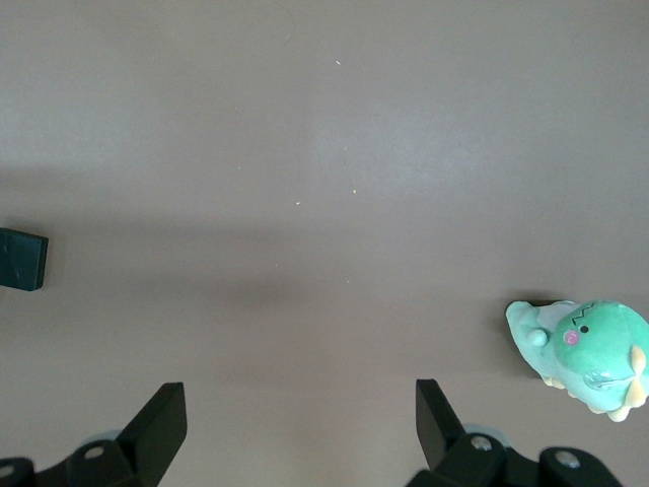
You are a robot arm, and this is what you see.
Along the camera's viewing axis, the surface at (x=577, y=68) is 0.535 m out.
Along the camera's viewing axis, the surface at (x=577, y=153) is 0.552 m out.
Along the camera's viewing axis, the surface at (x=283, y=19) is 0.535 m out.
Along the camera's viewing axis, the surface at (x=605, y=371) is 0.419 m out.
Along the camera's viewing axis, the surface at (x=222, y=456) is 0.633 m out.
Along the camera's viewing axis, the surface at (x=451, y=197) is 0.566 m out.
